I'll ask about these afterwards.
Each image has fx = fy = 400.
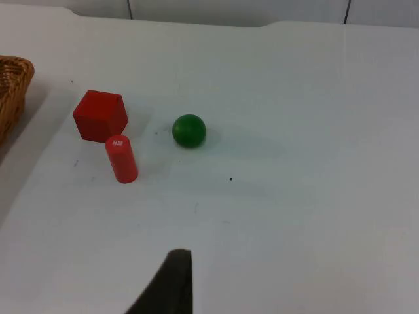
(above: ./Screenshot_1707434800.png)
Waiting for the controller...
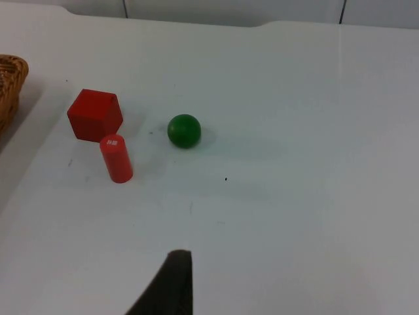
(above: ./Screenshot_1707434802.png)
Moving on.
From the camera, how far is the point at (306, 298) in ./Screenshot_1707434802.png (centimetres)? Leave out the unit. 39.5
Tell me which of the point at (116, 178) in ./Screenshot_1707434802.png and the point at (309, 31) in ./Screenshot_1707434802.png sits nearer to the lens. point at (116, 178) in ./Screenshot_1707434802.png
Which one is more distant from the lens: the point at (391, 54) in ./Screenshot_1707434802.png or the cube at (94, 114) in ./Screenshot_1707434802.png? point at (391, 54) in ./Screenshot_1707434802.png
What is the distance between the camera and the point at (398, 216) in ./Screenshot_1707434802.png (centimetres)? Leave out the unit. 45.5
